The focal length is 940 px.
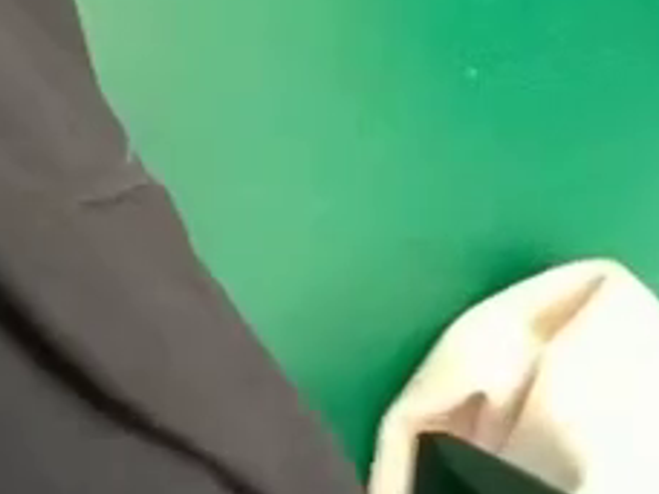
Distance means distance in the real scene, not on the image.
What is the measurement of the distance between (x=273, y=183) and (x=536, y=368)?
6.3cm

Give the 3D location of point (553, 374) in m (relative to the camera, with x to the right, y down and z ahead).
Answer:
(0.041, 0.024, 0.184)

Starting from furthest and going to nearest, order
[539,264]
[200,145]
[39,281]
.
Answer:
[539,264], [200,145], [39,281]

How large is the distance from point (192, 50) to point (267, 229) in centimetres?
3.6

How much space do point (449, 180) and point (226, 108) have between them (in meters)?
0.051

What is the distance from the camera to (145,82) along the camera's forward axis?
0.166 metres

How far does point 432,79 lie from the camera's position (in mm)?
195

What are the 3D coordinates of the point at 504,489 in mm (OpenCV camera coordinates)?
(16, 23, 90)

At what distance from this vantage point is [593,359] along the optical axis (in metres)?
0.189

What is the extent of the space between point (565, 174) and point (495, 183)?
0.018 m

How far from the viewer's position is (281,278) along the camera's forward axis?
18.3cm

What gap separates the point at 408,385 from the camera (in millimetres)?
194

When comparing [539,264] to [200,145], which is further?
[539,264]

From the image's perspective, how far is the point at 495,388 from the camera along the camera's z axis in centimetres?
19.2

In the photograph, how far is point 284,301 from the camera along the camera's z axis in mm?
184

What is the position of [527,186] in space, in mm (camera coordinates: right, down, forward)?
(40, -12, 209)

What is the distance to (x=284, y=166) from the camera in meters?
0.181

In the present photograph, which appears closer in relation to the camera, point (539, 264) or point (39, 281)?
point (39, 281)

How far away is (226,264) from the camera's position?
0.581ft

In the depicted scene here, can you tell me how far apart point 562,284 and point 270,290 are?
0.060 meters

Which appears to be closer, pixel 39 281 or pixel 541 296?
pixel 39 281

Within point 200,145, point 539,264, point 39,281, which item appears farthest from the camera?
point 539,264

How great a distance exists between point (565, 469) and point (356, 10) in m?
0.092
